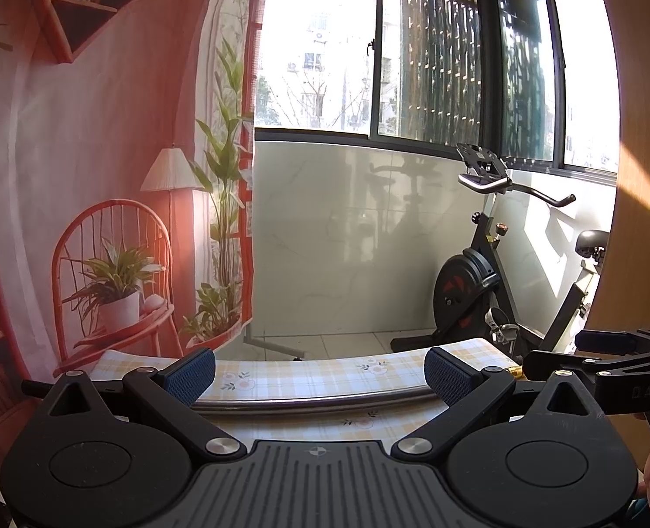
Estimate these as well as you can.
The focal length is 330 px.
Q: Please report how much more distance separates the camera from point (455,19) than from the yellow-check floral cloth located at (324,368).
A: The additional distance from the camera to point (455,19), beyond the yellow-check floral cloth located at (324,368), is 84.9 cm.
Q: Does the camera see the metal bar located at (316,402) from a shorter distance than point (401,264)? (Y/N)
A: Y
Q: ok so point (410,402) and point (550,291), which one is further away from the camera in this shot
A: In terms of distance to the camera, between point (410,402) and point (550,291) the larger belongs to point (550,291).
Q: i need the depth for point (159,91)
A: Point (159,91) appears at a camera distance of 70.5 cm.
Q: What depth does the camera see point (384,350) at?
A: Point (384,350) sits 160.4 cm from the camera.
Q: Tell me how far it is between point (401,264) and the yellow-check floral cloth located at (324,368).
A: The distance of point (401,264) from the yellow-check floral cloth located at (324,368) is about 115.1 cm.
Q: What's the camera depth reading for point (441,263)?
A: From the lens, point (441,263) is about 173.2 cm away.
